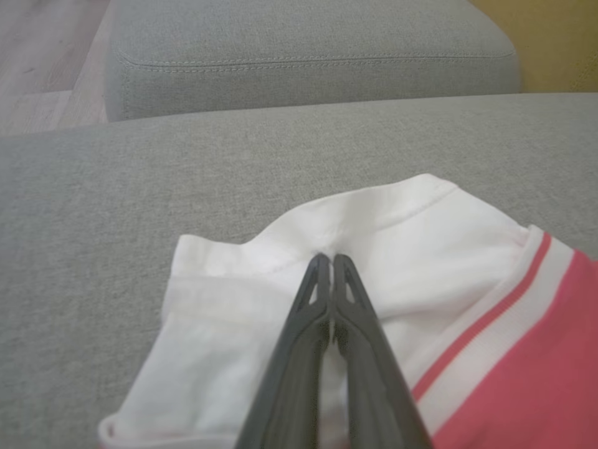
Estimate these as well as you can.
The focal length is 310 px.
Could you check which is nearer to the camera, point x=595, y=226 or point x=380, y=123? Point x=595, y=226
Is it the case that point x=444, y=206 is closer to the camera than point x=65, y=52? (yes/no) Yes
Which has more distance from the camera: point x=169, y=57 or point x=462, y=122? Point x=169, y=57
depth of point x=29, y=47
Round it. 107 centimetres
